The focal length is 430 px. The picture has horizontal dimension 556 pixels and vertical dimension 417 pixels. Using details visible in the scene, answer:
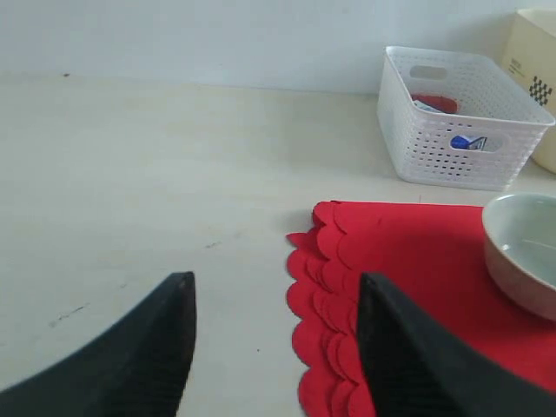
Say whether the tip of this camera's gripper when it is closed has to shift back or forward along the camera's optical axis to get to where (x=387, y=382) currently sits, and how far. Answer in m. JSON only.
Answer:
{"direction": "back", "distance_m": 0.025}

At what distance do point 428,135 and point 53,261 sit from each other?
367mm

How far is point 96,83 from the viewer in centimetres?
63.2

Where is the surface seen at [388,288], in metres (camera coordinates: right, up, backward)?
(0.027, -0.024, -0.105)

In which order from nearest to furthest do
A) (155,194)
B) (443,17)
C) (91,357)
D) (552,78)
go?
1. (91,357)
2. (155,194)
3. (552,78)
4. (443,17)

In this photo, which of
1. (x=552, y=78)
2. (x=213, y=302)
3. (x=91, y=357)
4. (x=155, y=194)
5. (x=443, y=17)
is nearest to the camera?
(x=91, y=357)

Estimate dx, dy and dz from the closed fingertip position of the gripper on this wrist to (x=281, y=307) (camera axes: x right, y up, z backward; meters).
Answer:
(0.002, -0.059, -0.211)

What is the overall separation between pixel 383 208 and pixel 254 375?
8.19 inches

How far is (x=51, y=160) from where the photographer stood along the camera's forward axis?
465mm

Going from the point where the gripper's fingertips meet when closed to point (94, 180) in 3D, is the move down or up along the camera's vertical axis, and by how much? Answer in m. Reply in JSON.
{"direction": "up", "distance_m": 0.042}

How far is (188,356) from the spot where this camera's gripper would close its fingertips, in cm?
2.8

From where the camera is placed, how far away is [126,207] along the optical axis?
412 millimetres

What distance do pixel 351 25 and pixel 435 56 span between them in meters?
0.125

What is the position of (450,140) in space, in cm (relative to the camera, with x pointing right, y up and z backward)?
(17.9, 5.1, -44.3)

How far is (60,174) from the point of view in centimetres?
44.6

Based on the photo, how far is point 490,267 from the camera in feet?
1.166

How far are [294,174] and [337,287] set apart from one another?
0.168 metres

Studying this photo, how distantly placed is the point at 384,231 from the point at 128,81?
457 mm

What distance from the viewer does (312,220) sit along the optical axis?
41.7 cm

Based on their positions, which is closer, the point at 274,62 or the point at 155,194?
the point at 155,194

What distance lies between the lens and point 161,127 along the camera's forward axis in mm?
544

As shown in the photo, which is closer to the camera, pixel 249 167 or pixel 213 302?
pixel 213 302

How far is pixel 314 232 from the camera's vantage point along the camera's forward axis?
399 mm

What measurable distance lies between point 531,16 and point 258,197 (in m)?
0.455

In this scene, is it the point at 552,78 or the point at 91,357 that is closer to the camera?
the point at 91,357

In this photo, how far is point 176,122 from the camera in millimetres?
558

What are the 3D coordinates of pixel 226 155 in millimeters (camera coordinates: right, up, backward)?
(-59, 41, -503)
